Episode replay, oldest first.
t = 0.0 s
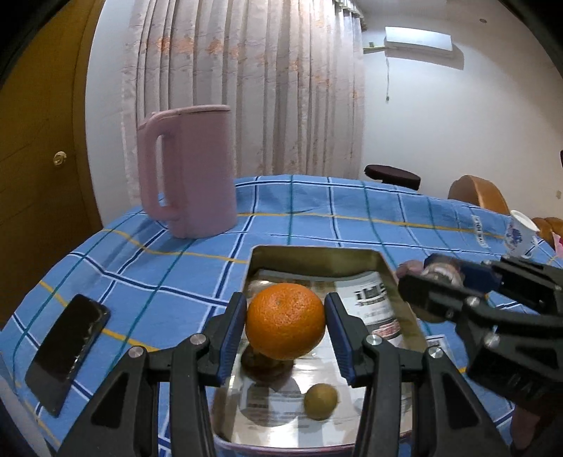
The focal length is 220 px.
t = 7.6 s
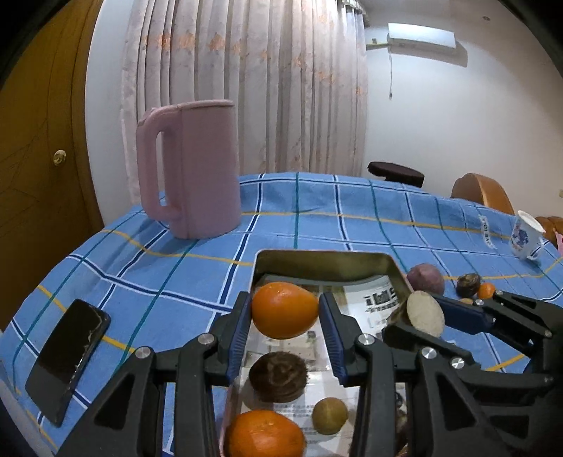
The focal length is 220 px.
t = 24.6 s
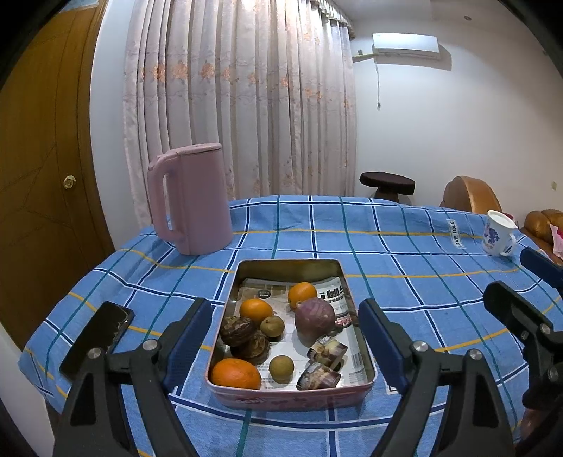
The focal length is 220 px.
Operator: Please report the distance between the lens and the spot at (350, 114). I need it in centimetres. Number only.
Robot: 212.9
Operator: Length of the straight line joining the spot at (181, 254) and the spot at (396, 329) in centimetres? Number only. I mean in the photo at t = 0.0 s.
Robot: 29.4
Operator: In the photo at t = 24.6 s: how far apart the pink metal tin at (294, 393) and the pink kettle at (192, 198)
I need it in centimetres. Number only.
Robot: 36.1
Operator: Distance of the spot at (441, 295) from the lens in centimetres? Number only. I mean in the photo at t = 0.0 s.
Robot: 8.6
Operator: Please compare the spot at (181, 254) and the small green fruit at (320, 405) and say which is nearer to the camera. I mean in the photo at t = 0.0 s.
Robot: small green fruit at (320, 405)
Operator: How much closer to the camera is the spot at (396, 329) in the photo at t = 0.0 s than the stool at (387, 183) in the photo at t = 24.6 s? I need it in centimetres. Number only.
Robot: 176.2
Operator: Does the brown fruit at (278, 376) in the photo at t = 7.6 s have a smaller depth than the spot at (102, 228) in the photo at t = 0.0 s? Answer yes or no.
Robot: yes
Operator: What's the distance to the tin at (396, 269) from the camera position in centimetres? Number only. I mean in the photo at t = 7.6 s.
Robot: 20.4
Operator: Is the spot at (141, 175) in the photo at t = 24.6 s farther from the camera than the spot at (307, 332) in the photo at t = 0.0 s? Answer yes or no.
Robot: yes
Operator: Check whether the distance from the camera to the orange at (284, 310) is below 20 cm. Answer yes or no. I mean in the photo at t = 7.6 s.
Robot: yes
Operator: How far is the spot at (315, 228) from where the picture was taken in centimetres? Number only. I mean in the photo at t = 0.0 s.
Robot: 38.2
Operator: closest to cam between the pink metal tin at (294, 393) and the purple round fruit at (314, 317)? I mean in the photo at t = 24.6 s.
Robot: pink metal tin
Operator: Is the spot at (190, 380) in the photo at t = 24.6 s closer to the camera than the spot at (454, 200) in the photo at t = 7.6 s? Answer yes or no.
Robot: yes
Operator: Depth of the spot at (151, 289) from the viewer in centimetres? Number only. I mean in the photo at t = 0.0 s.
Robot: 22.4
